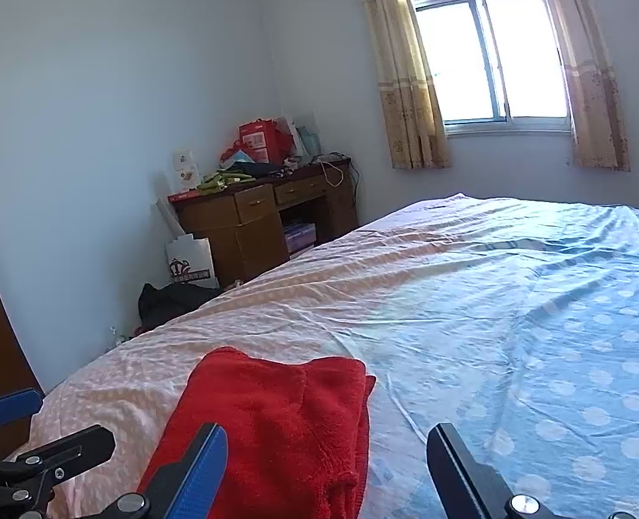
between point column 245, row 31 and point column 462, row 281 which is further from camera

point column 245, row 31

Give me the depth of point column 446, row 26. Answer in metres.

2.04

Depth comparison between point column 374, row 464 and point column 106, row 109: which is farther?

point column 106, row 109

